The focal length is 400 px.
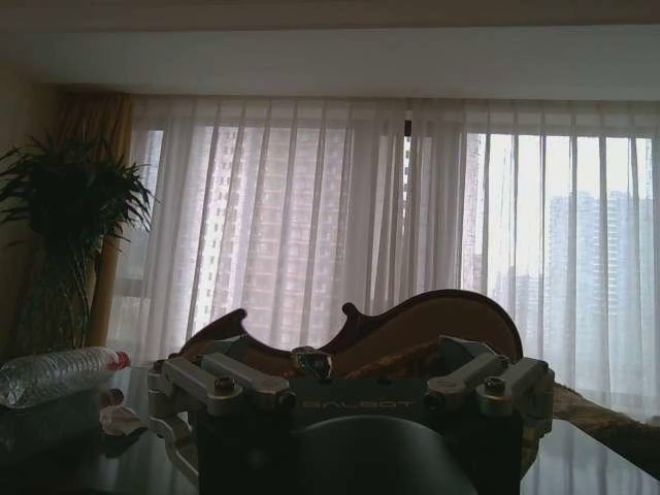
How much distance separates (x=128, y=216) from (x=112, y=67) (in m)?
0.92

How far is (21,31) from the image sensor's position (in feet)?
6.97

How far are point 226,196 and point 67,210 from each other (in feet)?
3.24

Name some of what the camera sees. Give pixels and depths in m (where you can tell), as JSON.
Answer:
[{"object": "can", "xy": [311, 361]}, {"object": "bottle", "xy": [57, 373], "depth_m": 0.529}]

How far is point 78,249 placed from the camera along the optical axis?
6.825ft

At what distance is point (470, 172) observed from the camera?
102.55 inches

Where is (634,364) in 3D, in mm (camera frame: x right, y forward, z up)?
(1772, 2302, -654)

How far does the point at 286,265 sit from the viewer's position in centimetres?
264.5

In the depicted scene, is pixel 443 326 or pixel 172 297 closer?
pixel 443 326

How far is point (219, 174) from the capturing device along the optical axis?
2.80 meters

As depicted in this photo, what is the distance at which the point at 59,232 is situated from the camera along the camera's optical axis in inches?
80.38

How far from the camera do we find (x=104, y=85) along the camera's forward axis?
106.89 inches

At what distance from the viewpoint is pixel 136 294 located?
2789 millimetres

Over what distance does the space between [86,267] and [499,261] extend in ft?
7.82

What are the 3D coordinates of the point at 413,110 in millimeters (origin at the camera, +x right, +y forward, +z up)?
(583, 2706, 941)

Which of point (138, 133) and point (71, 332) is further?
point (138, 133)

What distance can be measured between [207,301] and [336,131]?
1.43 metres
